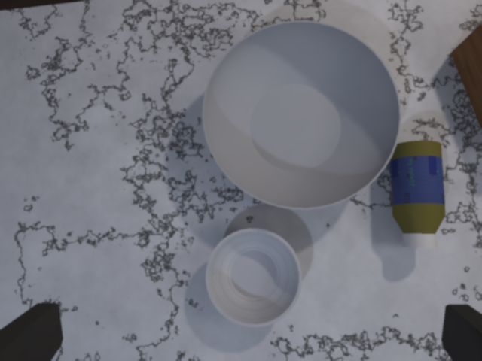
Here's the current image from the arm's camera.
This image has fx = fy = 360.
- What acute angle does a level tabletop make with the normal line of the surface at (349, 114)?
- 60 degrees
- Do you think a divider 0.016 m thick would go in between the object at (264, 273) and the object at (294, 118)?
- yes
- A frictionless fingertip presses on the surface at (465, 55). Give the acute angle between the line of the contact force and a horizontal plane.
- 0 degrees
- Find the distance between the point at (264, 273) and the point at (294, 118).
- 0.171 m
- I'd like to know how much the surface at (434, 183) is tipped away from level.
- 17 degrees
